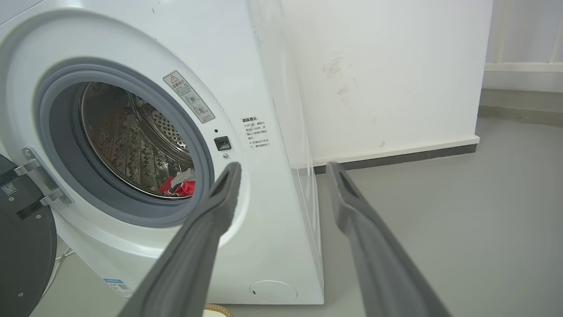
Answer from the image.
**Question:** please estimate depth for the point at [120, 138]
I need it in cm.
**Answer:** 69.0

**Question:** Now determine: the point at [66, 224] or the point at [369, 175], which is farther from the camera?
**Answer:** point at [369, 175]

**Question:** camera-to-point at [86, 172] minus camera-to-point at [158, 269] (cm)?
**Answer:** 40.2

